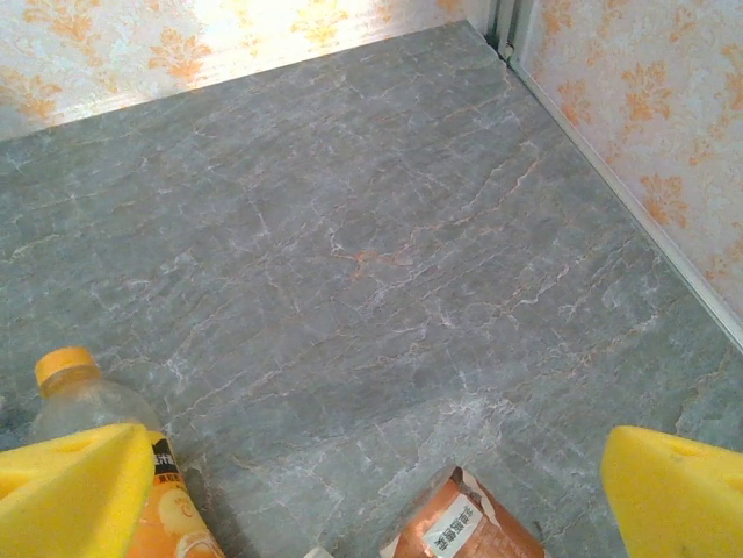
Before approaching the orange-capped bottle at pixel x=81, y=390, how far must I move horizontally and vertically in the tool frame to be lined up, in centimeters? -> left by 16.6 cm / down by 9.6 cm
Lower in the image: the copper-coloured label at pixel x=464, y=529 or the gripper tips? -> the copper-coloured label at pixel x=464, y=529
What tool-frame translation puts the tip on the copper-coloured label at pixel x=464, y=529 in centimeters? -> right by 3.7 cm / down by 10.9 cm / forward by 5.7 cm
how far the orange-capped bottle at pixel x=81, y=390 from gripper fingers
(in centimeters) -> approximately 23.2 cm
